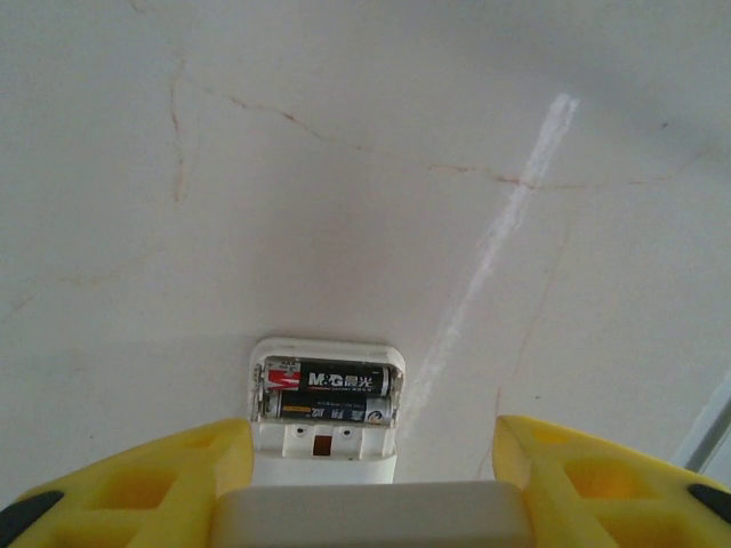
1. Give the true size of the loaded battery @ (286, 373) along its longest axis. Use a full sentence.
The real-world length of the loaded battery @ (286, 373) comes to approximately 4.1 centimetres.
2. Along the viewing direction, how far away is the loaded battery @ (286, 373)? Use a full sentence.
In this image, the depth of the loaded battery @ (286, 373) is roughly 14.6 centimetres.
